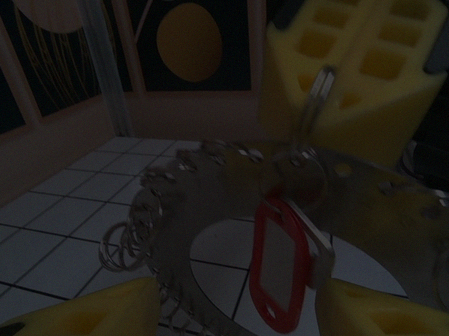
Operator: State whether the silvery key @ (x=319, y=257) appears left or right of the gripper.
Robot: Right.
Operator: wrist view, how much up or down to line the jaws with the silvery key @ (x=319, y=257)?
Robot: Up: 2.0 centimetres.
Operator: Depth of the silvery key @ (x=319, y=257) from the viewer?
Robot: 7.8 centimetres.
